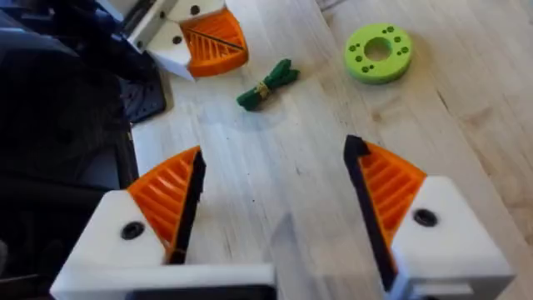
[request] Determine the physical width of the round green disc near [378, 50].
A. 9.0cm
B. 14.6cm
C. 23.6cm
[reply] A
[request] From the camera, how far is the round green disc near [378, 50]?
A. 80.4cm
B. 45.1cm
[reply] B
